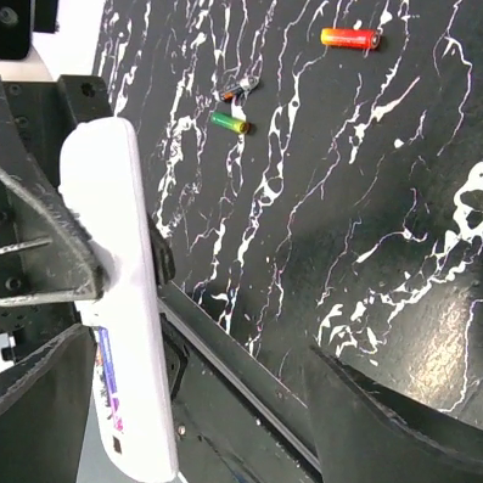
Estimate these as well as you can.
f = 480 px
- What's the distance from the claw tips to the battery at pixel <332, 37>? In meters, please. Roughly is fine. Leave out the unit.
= 0.28
